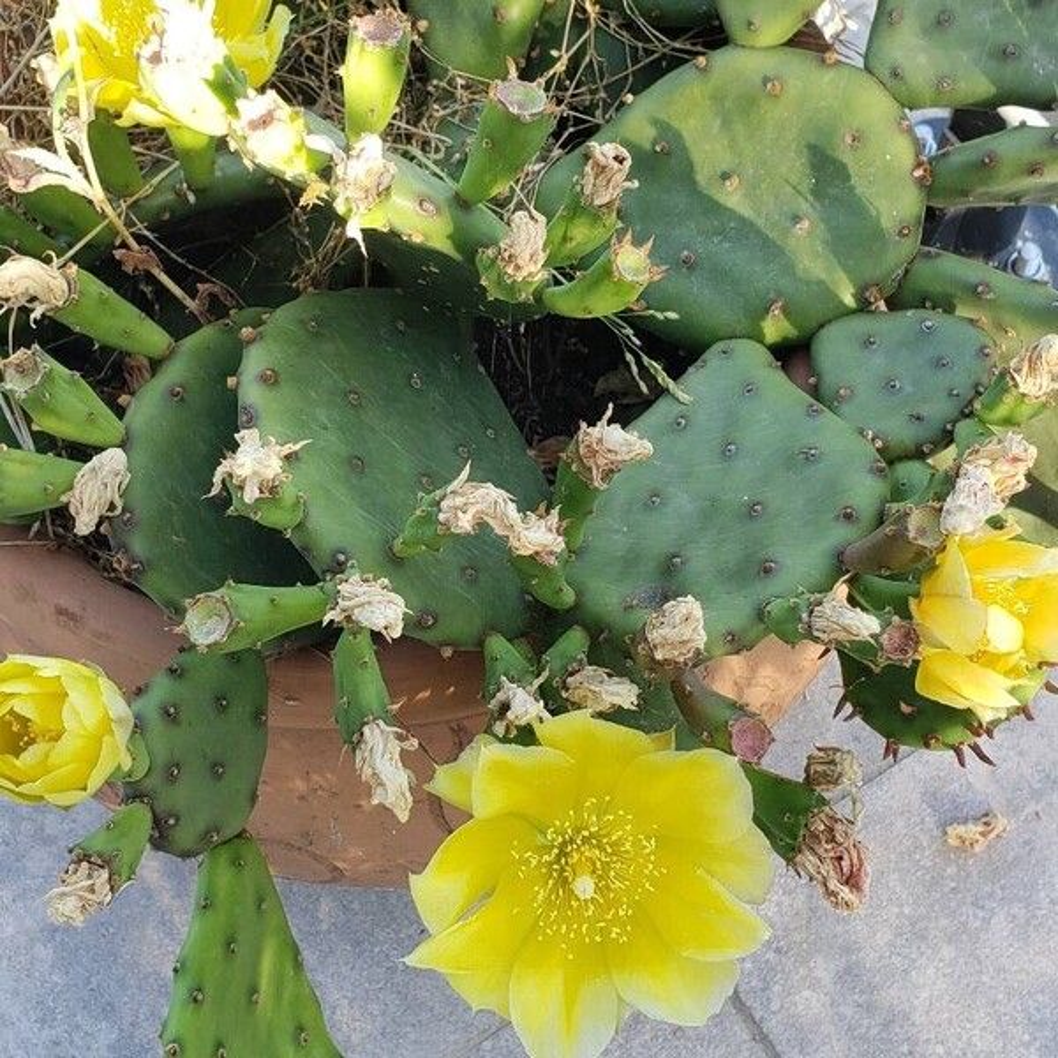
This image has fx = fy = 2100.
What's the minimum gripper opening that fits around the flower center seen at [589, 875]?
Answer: About 3.8 centimetres
